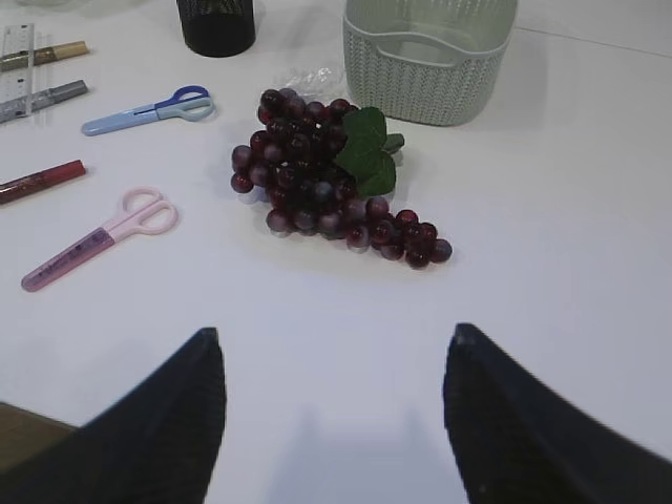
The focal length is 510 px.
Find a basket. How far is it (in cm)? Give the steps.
Pixel: (395, 72)
Edge pixels: (345, 63), (499, 63)
Size in the image = 499 - 345 = 154 px
Real size ≈ 13.7 cm
Distance = focal length × real size / size in the image = 510 × 13.7 / 154 = 45.4 cm
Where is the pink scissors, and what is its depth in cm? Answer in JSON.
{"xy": [127, 225], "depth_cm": 41.2}
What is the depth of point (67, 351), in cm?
35.1
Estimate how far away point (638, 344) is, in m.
0.369
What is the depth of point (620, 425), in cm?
33.3
